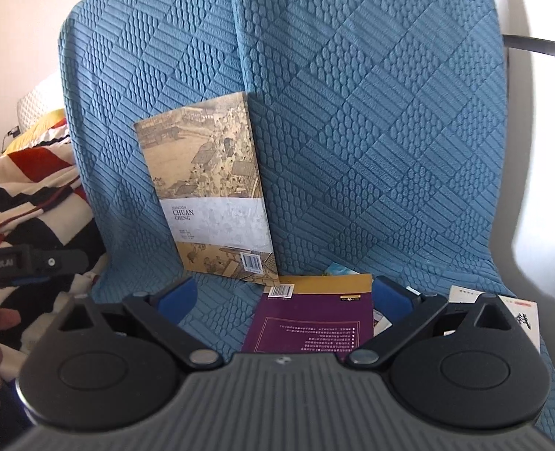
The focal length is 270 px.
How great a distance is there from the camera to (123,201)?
1.385ft

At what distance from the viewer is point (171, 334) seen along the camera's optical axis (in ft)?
0.221

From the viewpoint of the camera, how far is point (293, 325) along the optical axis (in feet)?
1.059

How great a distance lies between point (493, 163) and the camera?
0.287 metres

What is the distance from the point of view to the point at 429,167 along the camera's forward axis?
1.022 feet

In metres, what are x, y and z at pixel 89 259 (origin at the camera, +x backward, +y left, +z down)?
(-0.459, 0.381, 0.072)

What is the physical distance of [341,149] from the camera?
0.314m

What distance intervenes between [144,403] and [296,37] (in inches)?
12.88

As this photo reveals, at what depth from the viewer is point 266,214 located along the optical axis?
340mm

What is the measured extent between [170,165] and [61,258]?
0.236 metres

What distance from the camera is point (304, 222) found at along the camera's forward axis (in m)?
0.367

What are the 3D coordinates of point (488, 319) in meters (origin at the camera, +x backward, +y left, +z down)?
(-0.070, -0.073, 0.034)

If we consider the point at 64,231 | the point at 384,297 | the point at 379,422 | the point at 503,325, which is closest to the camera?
the point at 379,422

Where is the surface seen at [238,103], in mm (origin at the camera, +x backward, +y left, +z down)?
(-284, 45, -137)

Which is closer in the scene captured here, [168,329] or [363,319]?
[168,329]

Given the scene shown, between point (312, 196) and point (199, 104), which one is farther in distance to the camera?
point (312, 196)

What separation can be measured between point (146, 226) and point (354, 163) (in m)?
0.357

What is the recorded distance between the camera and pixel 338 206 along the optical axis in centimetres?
35.7

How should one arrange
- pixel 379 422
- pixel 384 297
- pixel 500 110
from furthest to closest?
pixel 500 110 → pixel 384 297 → pixel 379 422

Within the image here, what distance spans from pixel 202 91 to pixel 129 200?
0.231 meters

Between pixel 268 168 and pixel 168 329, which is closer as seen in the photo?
pixel 168 329

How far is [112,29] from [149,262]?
41.1cm

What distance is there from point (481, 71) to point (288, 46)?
25.0 centimetres
